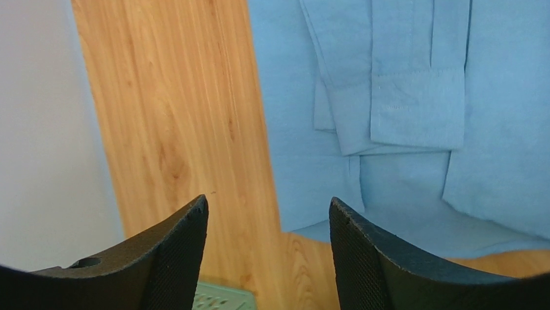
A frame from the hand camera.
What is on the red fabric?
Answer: The fabric is blue rather than red, with more folded blue fabric on top of it.
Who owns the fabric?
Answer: Can't tell from the photo.
Length of the straight line joining the point located at (417, 108) and the surface at (257, 43) in centimeters? Round it.
Answer: Somewhere around 16cm.
the surface at (115, 91) or the point located at (417, 108) nearer to camera
Answer: The point located at (417, 108) sits closer.
please estimate depth for the surface at (111, 187)
(in centimeters) Round it.
Answer: It's 50cm away.
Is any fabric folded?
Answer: Yes, some is folded.
